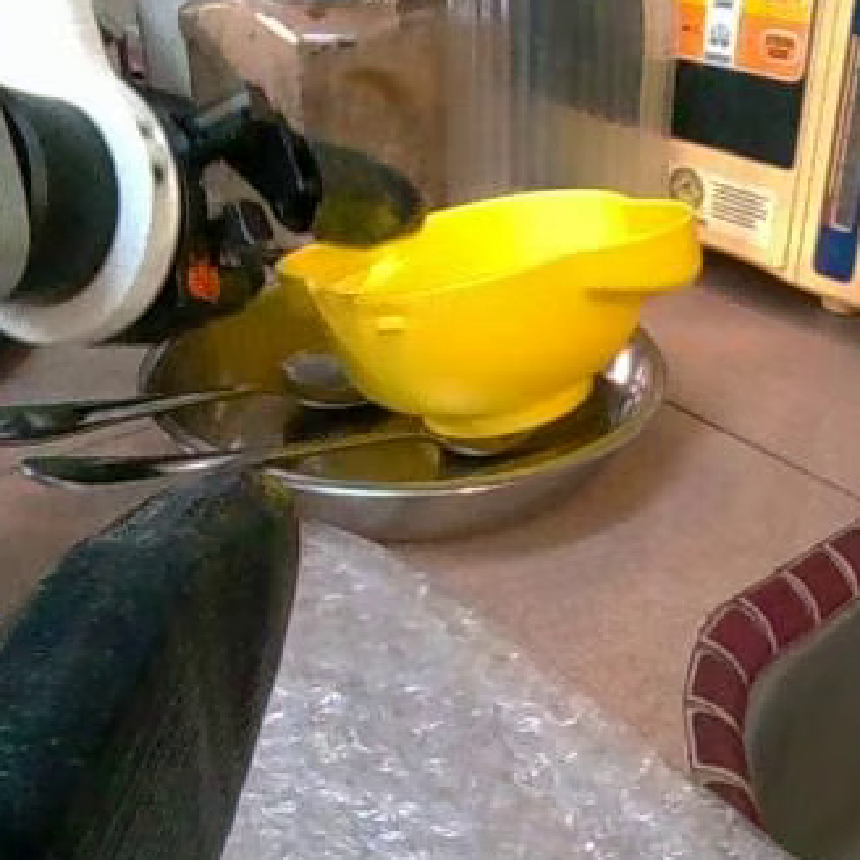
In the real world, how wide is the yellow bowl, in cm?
10.7
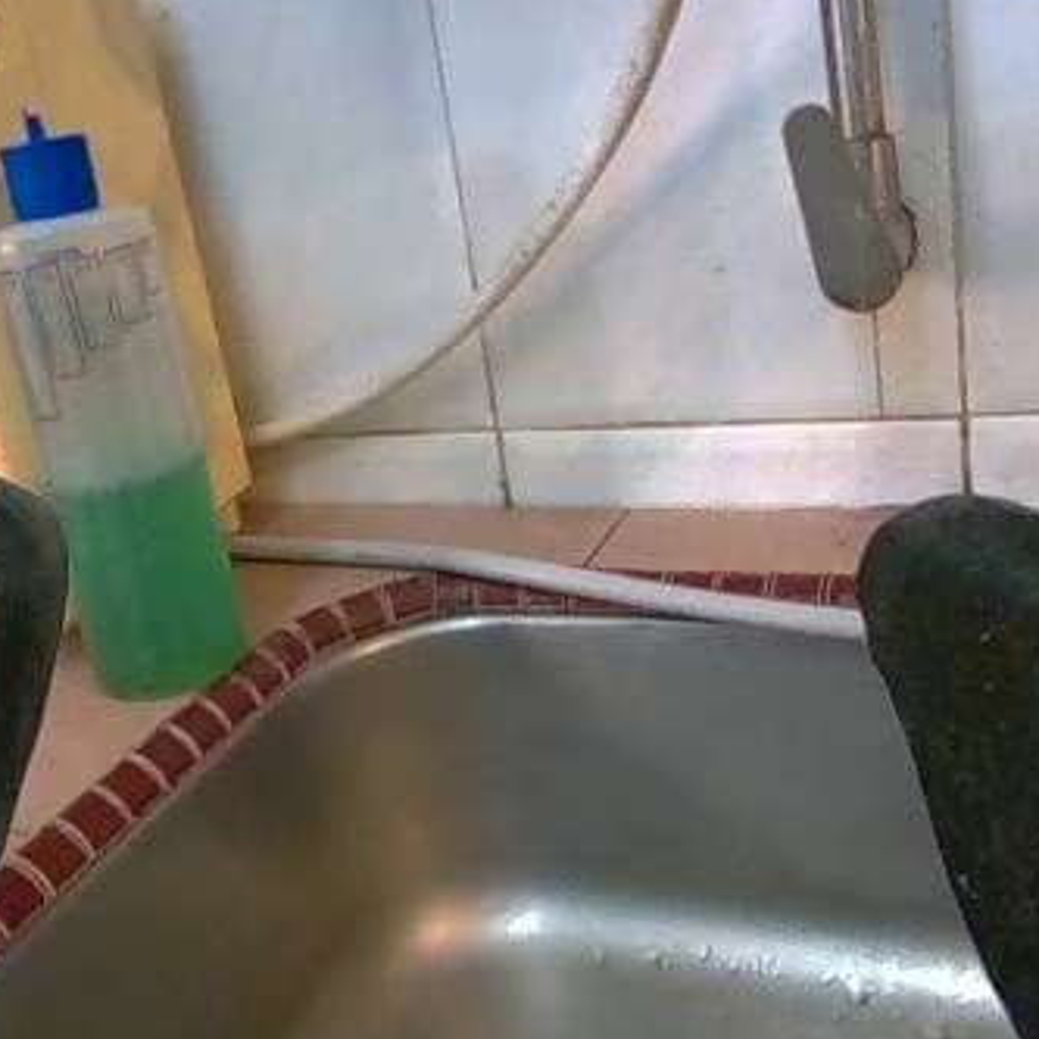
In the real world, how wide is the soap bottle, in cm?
5.1
